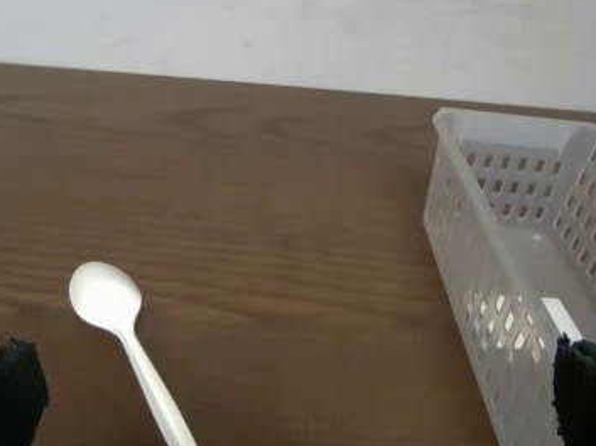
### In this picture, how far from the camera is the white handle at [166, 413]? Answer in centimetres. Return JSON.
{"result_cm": 26.7}

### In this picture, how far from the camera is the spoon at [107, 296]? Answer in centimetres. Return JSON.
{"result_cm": 32.1}

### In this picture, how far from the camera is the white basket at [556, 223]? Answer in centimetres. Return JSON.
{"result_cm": 41.8}

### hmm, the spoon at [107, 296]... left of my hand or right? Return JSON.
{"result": "left"}

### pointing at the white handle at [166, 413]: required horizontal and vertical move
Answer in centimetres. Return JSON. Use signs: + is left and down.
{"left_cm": 6.3, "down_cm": 14.9}

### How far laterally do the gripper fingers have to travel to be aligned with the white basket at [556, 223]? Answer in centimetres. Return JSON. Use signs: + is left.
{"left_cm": -19.9}

